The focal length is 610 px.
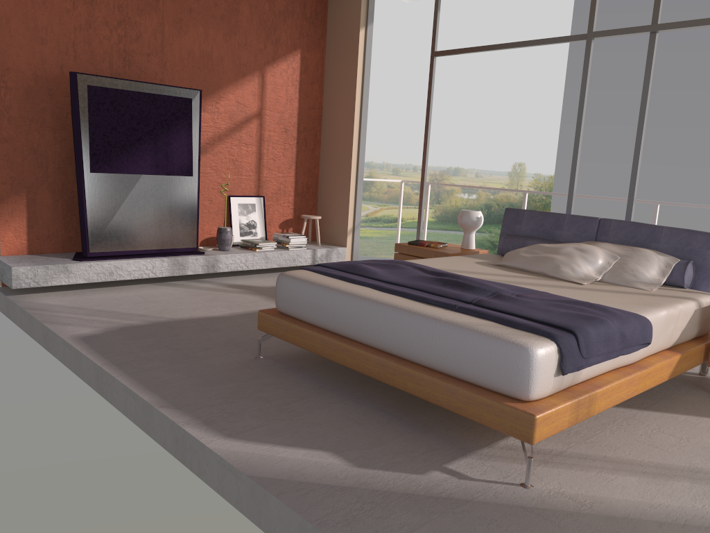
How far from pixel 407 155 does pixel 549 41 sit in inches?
735

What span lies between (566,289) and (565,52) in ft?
73.7

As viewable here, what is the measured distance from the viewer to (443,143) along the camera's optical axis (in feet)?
78.2

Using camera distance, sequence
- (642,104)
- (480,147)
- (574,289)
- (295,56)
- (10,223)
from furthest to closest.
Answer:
(480,147)
(295,56)
(10,223)
(642,104)
(574,289)

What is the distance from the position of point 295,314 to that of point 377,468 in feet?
4.23

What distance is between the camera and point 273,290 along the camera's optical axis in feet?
19.4

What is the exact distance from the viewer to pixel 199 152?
5.95 m

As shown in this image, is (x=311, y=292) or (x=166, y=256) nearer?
(x=311, y=292)

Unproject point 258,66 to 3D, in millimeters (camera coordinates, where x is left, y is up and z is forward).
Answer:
(1049, 2178, 6719)

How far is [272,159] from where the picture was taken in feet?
23.1

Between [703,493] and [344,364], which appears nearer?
[703,493]

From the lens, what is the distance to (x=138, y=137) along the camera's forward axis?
552cm

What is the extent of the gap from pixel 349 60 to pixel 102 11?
2.65 meters

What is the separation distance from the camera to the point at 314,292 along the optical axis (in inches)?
137

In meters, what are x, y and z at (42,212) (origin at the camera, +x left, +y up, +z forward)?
(2.78, 0.48, 5.48)

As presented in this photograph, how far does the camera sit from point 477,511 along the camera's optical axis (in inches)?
89.9

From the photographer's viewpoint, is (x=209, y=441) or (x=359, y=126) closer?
(x=209, y=441)

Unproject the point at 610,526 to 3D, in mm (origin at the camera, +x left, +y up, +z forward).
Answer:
(-931, -946, 2240)

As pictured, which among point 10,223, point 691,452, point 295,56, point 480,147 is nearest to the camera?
point 691,452

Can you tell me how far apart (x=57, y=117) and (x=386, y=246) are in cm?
1937

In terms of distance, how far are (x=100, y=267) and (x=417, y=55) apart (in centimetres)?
2015

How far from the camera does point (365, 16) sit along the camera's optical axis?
270 inches

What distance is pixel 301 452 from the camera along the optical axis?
265cm
